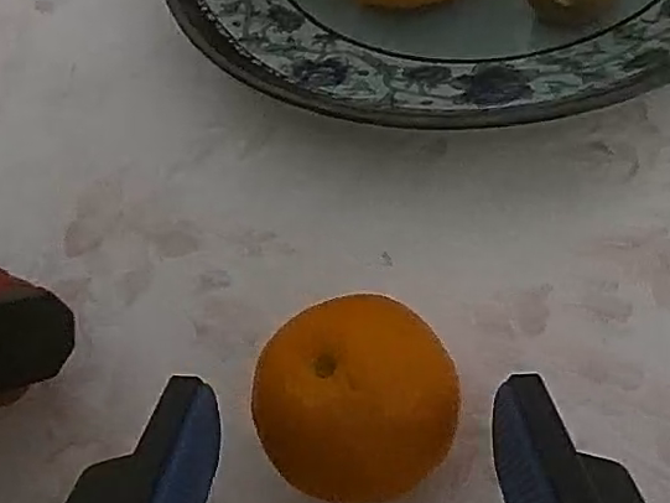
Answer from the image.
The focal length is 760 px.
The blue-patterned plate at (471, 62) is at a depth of 0.167 metres.
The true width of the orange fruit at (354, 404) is 0.034 metres.
